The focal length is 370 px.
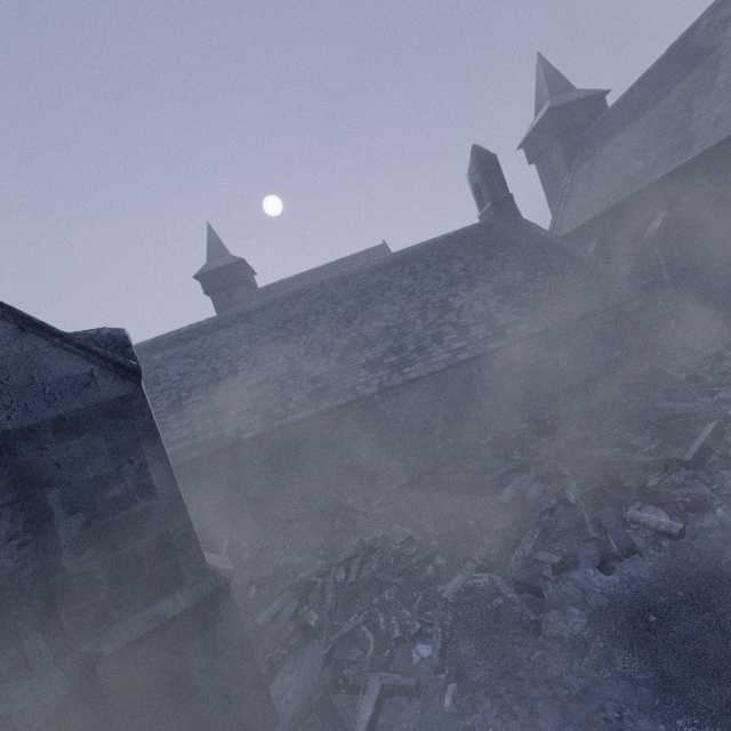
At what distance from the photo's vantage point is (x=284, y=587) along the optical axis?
7148 mm

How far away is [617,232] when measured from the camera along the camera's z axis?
1931cm

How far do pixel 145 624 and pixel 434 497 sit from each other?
20.1 ft

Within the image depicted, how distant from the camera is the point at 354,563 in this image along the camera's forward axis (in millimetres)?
7203

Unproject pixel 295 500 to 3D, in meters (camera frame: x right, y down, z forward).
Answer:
(-2.60, 5.00, 13.51)

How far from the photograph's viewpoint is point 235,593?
7797 millimetres

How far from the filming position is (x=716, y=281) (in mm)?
15320

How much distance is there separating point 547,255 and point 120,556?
1844 cm

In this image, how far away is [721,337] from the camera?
13.7 meters

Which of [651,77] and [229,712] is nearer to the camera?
[229,712]

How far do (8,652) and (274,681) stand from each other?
355cm

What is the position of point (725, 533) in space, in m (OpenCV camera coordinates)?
(5.08, 2.37, 5.15)

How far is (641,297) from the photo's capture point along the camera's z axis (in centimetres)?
1379

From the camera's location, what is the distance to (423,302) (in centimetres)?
1648

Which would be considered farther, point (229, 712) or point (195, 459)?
point (195, 459)

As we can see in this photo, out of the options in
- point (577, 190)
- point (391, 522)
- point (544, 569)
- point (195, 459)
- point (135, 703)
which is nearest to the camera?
point (135, 703)

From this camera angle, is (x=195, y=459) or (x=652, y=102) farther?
(x=652, y=102)

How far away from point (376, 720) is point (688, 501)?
5.70 m

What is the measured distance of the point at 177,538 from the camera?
4023mm

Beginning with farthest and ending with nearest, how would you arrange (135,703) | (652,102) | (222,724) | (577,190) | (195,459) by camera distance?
1. (577,190)
2. (652,102)
3. (195,459)
4. (222,724)
5. (135,703)

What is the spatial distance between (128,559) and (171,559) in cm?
41

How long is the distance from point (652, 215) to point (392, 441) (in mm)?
16204

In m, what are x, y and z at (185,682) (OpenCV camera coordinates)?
(-1.85, 3.26, 3.76)
